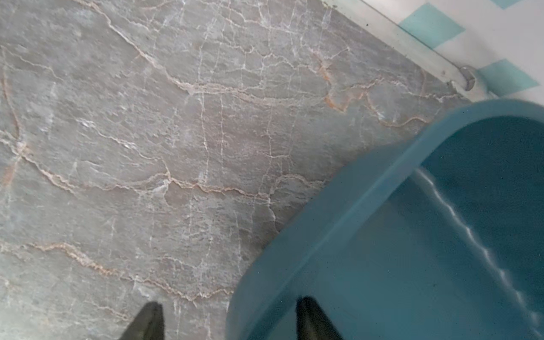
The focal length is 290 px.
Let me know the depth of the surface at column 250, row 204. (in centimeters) Seen from the camera, the surface at column 250, row 204 lies at a depth of 15.0 centimeters.
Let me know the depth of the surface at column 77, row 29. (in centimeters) Seen from the camera, the surface at column 77, row 29 lies at a depth of 12.6 centimeters.
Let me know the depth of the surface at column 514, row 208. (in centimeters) Seen from the camera, the surface at column 514, row 208 lies at a depth of 15.2 centimeters.
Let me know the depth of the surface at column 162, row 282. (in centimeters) Seen from the camera, the surface at column 162, row 282 lies at a depth of 13.6 centimeters.
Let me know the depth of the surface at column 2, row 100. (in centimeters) Seen from the camera, the surface at column 2, row 100 lies at a depth of 11.5 centimeters.
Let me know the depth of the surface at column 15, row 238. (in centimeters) Seen from the camera, the surface at column 15, row 238 lies at a depth of 11.6 centimeters.
